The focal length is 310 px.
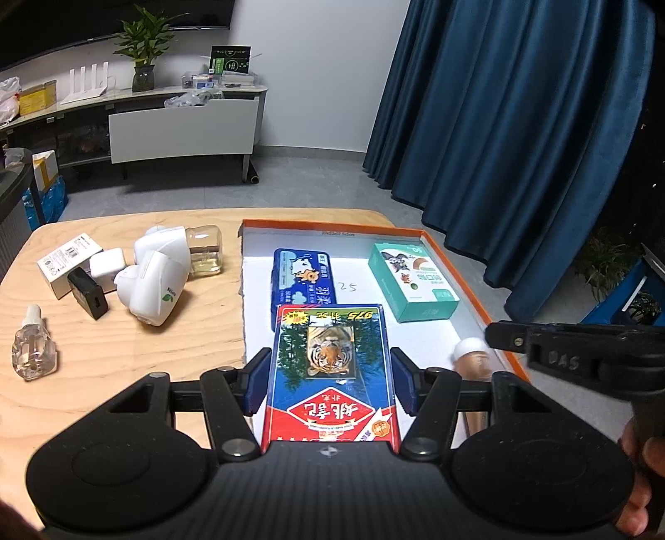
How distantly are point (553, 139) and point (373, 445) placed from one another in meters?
1.154

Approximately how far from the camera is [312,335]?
0.153m

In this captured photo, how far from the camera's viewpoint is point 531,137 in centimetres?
87.1

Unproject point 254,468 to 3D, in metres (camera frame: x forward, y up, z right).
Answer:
(0.052, -0.036, -0.015)

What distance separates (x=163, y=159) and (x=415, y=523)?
179.4cm

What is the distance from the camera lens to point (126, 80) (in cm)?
100.9

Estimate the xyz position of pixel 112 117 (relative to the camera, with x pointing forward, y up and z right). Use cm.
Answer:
(80.9, 62.1, -81.5)

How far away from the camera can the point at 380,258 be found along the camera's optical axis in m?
0.347

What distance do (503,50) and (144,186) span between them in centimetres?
164.6

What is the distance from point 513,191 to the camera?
3.329ft

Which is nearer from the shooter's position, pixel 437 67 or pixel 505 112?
pixel 505 112

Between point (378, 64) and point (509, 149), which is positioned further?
point (378, 64)

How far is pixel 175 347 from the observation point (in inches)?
9.44

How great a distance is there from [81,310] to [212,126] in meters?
1.037

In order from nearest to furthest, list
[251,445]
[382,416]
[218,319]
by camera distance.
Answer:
1. [251,445]
2. [382,416]
3. [218,319]

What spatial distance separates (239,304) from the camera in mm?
293

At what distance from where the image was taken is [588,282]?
1438 mm

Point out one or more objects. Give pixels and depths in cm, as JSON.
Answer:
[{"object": "glossy blue-and-red tiger-print card box", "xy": [331, 370], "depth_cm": 13.9}]
